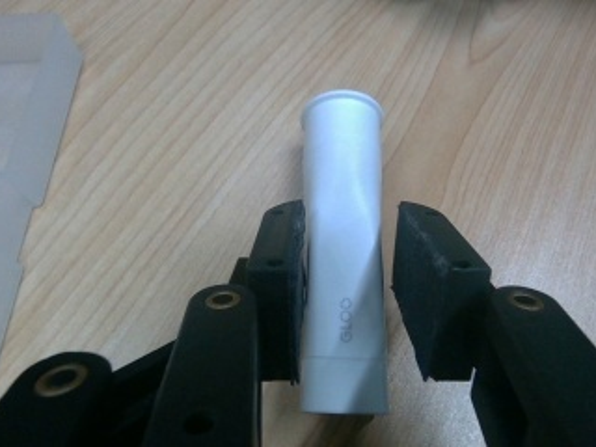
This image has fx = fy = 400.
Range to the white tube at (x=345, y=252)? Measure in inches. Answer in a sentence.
The white tube at (x=345, y=252) appears at a camera distance of 3.5 in.
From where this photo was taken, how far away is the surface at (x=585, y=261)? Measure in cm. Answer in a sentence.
The distance from the camera to the surface at (x=585, y=261) is 11.9 cm.
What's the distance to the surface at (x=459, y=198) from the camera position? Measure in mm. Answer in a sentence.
The surface at (x=459, y=198) appears at a camera distance of 131 mm.
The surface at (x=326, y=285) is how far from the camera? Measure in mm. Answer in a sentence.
The distance between the lens and the surface at (x=326, y=285) is 86 mm.
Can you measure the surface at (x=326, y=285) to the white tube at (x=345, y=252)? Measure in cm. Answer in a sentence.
Measured in 3D, the distance from the surface at (x=326, y=285) to the white tube at (x=345, y=252) is 0.8 cm.
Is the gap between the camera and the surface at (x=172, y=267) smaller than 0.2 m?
Yes.
